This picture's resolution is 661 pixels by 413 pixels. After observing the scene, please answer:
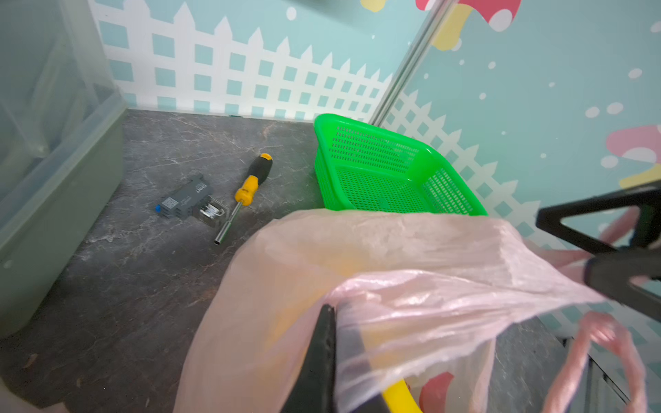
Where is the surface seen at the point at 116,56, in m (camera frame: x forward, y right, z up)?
(0.369, -0.349, 0.215)

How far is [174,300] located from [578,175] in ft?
2.39

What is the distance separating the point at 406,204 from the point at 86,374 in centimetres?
55.2

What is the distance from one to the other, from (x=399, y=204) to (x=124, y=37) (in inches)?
22.68

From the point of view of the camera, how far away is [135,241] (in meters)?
0.27

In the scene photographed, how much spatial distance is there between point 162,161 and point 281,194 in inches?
7.29

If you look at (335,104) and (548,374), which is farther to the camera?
(335,104)

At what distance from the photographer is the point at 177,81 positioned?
1.433 ft

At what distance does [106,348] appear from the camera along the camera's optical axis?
20.6 cm

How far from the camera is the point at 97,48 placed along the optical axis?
0.20 m

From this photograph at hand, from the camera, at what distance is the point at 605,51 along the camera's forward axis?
1.401 feet

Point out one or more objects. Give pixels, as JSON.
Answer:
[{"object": "loop handle", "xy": [605, 342]}]

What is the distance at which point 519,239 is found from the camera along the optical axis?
0.14m

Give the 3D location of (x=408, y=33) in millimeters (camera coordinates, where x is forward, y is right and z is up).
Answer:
(646, 209, 438)

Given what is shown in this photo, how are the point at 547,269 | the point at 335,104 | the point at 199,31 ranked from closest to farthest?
the point at 547,269, the point at 199,31, the point at 335,104

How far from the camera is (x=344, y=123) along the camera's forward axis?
0.49m

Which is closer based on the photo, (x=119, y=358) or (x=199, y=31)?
(x=119, y=358)

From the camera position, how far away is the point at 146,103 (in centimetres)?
43.5
